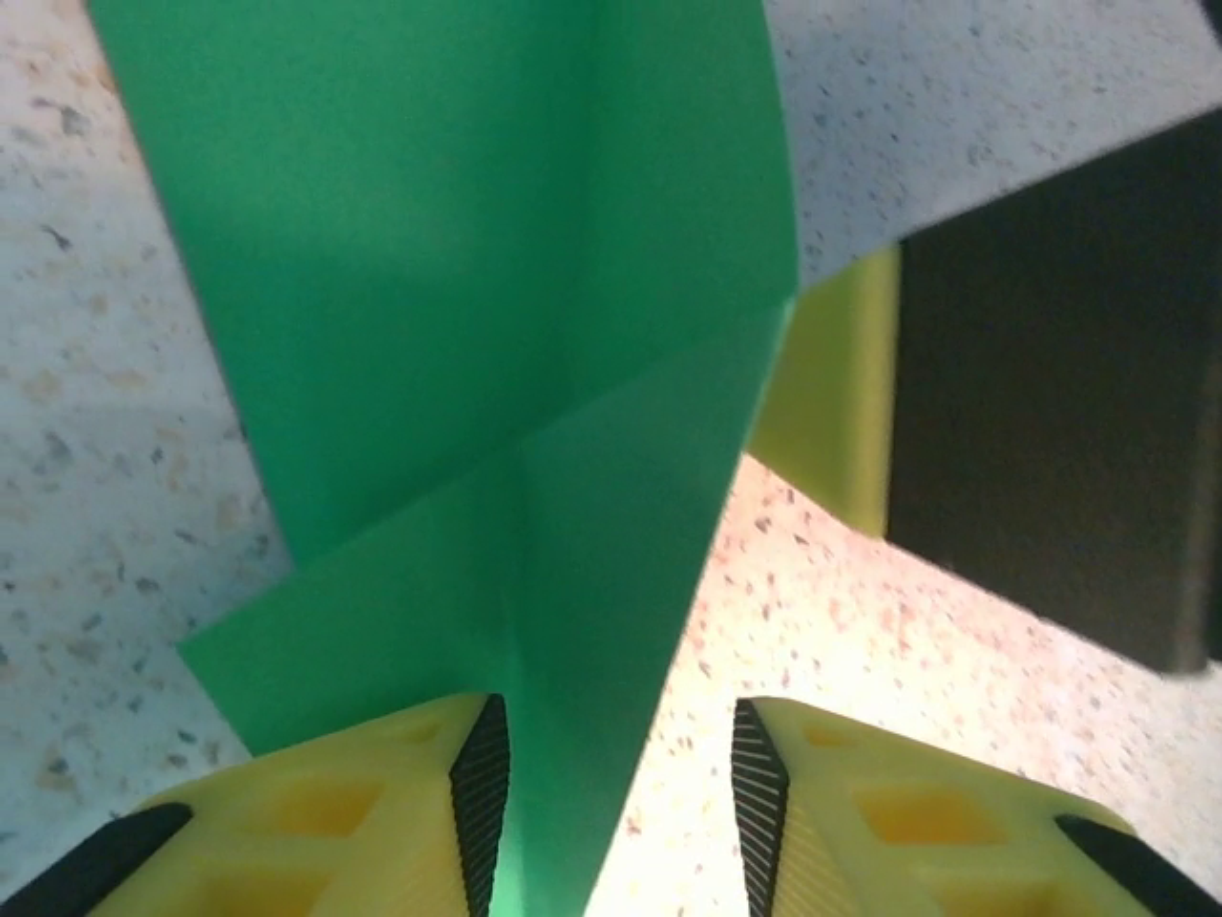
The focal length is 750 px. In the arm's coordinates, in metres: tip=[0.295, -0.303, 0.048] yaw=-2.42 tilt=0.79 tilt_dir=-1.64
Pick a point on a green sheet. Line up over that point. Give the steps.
Green sheet: pixel (485, 237)
Where the gripper would land: (519, 684)
Offset right in the picture ≈ -0.003 m
Offset up in the picture ≈ 0.072 m
Picture right, in the arm's axes = (cos(yaw), sin(yaw)) = (cos(-2.42), sin(-2.42)) = (-0.751, -0.661)
Picture up, in the arm's axes = (-sin(yaw), cos(yaw)) = (0.661, -0.751)
Move = offset right × picture right + offset up × picture up = -0.003 × (-0.751, -0.661) + 0.072 × (0.661, -0.751) = (0.050, -0.052) m
Goal = tip + move = (0.295, -0.303) + (0.050, -0.052) = (0.345, -0.355) m
Length of the move = √(0.050² + (-0.052)²) = 0.072 m
Lined up before the move (within 0.02 m)? 0.072 ≥ 0.02, so no
